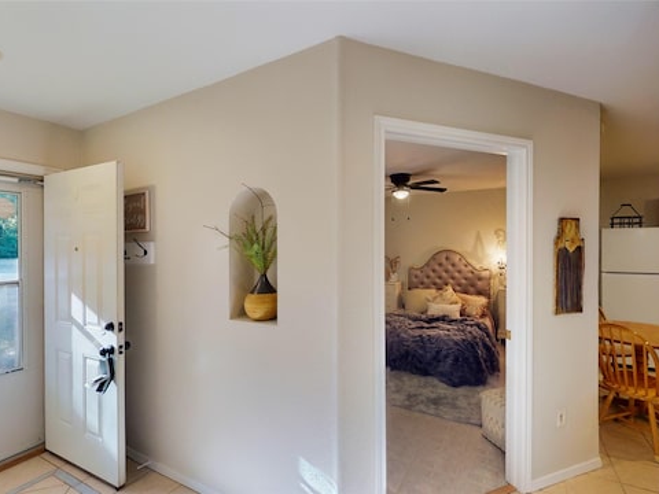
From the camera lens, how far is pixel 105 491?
2.28 metres

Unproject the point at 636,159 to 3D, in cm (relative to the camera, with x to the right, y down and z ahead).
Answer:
(333, -94, 391)

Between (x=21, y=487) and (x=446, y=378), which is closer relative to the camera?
(x=21, y=487)

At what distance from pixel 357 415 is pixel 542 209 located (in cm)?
158

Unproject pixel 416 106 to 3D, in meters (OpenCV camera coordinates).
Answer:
(0.43, -0.69, 1.82)

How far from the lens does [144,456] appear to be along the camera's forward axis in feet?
8.34

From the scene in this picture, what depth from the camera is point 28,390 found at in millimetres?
2745

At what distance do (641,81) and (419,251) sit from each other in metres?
4.20

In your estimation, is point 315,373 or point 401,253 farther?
point 401,253

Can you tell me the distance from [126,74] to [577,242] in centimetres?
275

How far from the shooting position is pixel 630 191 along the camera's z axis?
4871mm

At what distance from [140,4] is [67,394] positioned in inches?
95.9

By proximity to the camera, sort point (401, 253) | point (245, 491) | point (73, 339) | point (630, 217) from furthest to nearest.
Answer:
point (401, 253), point (630, 217), point (73, 339), point (245, 491)

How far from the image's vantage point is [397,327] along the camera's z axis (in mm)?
4474

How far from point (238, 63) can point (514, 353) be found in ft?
7.21

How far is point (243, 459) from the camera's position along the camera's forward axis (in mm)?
2029

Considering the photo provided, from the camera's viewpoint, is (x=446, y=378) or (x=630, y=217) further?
(x=630, y=217)

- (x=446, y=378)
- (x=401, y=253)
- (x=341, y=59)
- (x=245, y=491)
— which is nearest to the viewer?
(x=341, y=59)

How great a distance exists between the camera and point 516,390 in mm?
2146

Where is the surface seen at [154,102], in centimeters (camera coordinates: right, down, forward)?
(-109, -91, 242)

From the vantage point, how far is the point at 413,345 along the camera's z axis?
4.13 meters

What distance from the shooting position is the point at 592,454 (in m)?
2.36

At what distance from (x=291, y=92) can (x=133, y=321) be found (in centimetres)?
186
